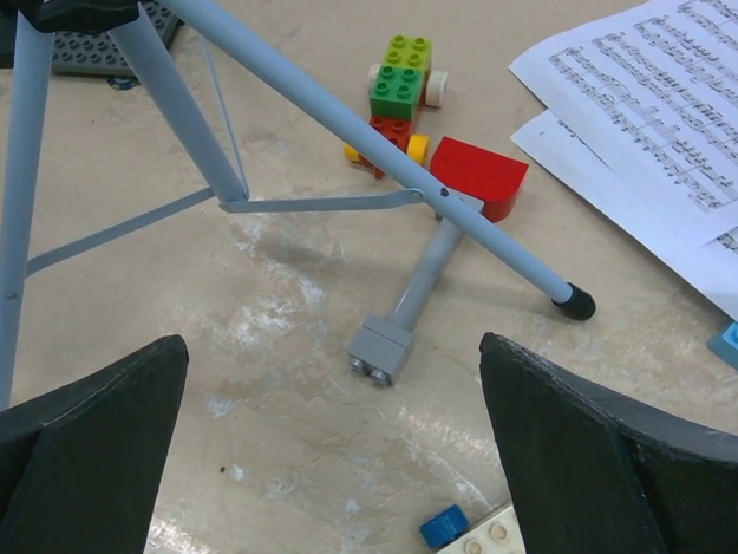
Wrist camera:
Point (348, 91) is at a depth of 44.1 cm.
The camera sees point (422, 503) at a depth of 30.8 cm.
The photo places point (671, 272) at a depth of 35.3 cm.
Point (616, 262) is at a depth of 35.8 cm.
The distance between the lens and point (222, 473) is 32.4 cm.
